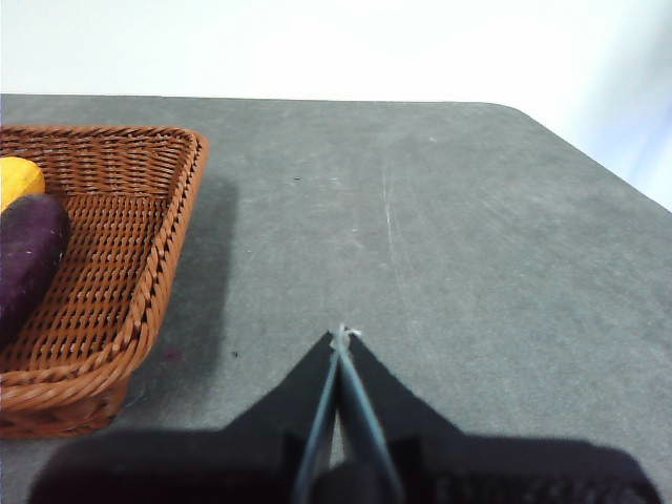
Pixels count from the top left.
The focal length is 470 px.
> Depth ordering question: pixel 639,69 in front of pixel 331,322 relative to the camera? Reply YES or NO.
NO.
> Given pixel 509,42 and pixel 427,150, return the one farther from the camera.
Pixel 509,42.
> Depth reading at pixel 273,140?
Roughly 58.7 cm.
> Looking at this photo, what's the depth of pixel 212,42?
Roughly 65.5 cm.
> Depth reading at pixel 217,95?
Roughly 70.2 cm.
